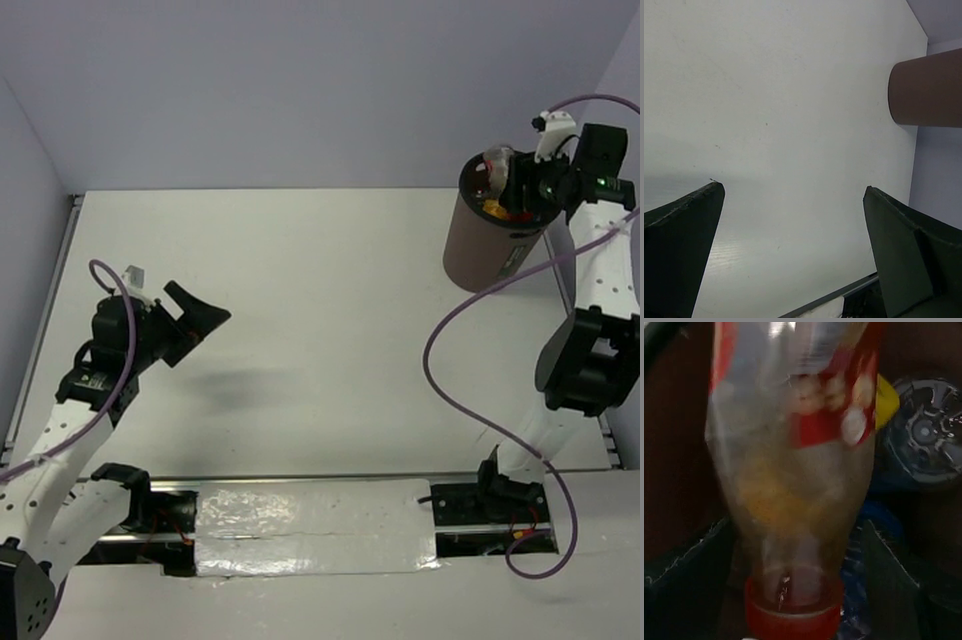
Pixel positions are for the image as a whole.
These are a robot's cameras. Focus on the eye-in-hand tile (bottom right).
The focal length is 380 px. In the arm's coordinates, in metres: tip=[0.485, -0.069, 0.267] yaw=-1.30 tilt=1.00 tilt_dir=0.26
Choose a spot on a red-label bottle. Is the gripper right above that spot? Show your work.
Red-label bottle: at (797, 395)
Where the gripper would land: (795, 528)
Offset right in the image: about 0.002 m
Offset up in the image: about 0.041 m
Image right, in the arm's axes = (cos(yaw), sin(yaw)) = (cos(-1.30), sin(-1.30)) = (0.267, -0.964)
Image up, in the arm's axes = (-sin(yaw), cos(yaw)) = (0.964, 0.267)
Move = offset right * image right + offset up * image up = 0.002 * (0.267, -0.964) + 0.041 * (0.964, 0.267) = (0.040, 0.009) m
New position = tip + move = (0.485, -0.069) + (0.040, 0.009) = (0.525, -0.060) m
Distance to move = sqrt(0.040^2 + 0.009^2) = 0.041 m
Lined up (within 0.02 m)? 0.041 >= 0.02, so no
